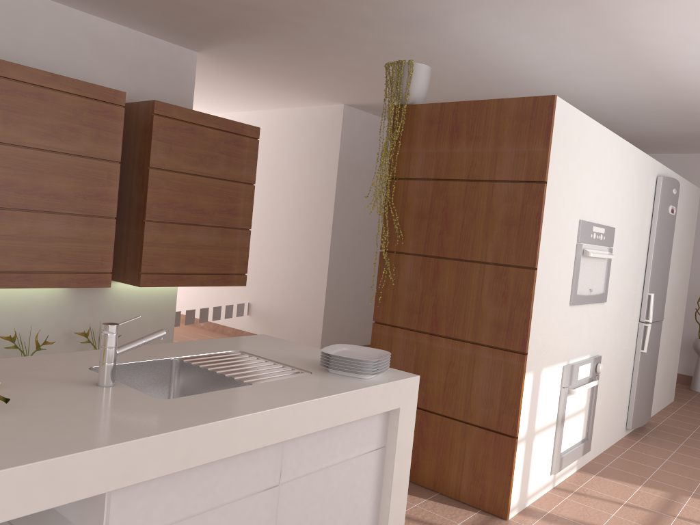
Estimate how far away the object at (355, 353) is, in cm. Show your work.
Edges: (322, 348), (390, 356)
Actual size: about 23.9 cm
Apparent size = sqrt((390 - 322)^2 + (356 - 348)^2) = 68 px
Focal length: about 610 px
Distance from the camera = focal length * actual size / apparent size = 610 * 23.9 / 68 = 214.4 cm
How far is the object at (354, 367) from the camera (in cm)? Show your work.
Edges: (320, 364), (389, 366)
Actual size: about 24.2 cm
Apparent size = sqrt((389 - 320)^2 + (366 - 364)^2) = 69 px
Distance from the camera = focal length * actual size / apparent size = 610 * 24.2 / 69 = 213.9 cm
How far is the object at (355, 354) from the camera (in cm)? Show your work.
Edges: (320, 352), (390, 354)
Actual size: about 24.6 cm
Apparent size = sqrt((390 - 320)^2 + (354 - 352)^2) = 70 px
Distance from the camera = focal length * actual size / apparent size = 610 * 24.6 / 70 = 214.4 cm
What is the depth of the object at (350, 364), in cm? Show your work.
Edges: (321, 365), (389, 365)
Actual size: about 24.1 cm
Apparent size = 389 - 321 = 68 px
Distance from the camera = focal length * actual size / apparent size = 610 * 24.1 / 68 = 216.2 cm
